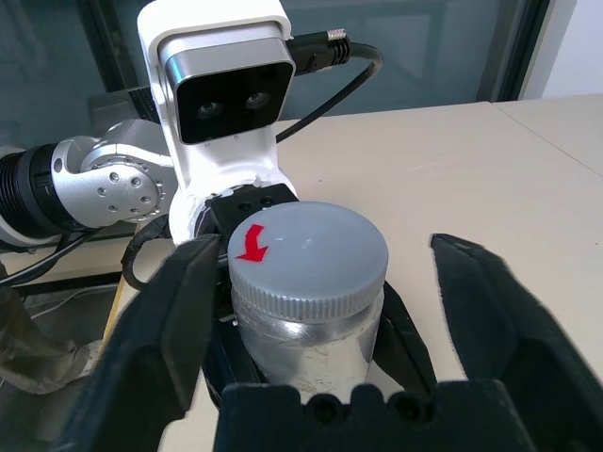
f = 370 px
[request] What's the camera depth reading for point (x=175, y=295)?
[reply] 0.089m
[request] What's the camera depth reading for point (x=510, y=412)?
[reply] 0.061m
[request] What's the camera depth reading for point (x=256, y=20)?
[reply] 0.142m
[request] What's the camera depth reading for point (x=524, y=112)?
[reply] 0.647m
